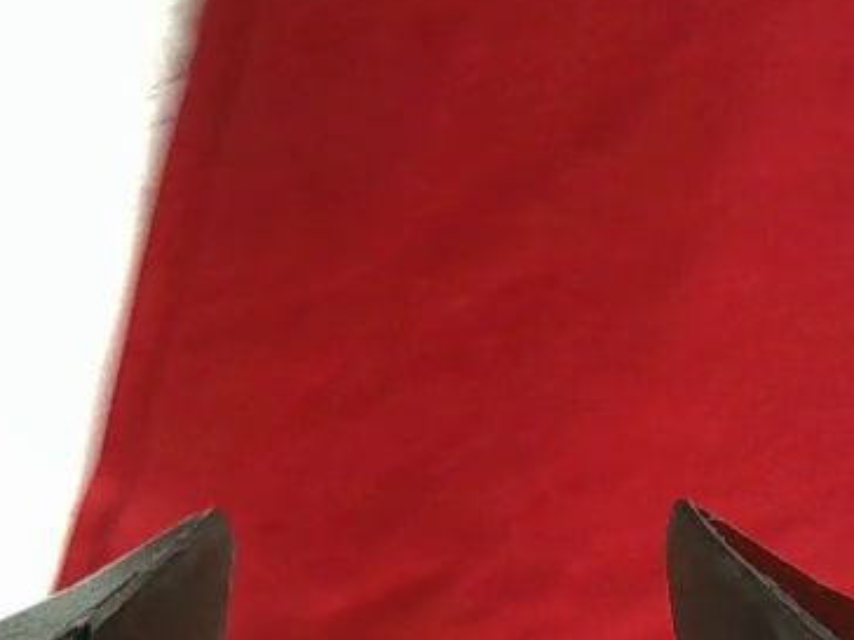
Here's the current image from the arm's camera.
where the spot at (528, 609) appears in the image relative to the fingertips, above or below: Below.
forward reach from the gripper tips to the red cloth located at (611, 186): 120mm.
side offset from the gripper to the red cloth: 43mm to the right.
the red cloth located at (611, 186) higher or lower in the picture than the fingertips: Higher.
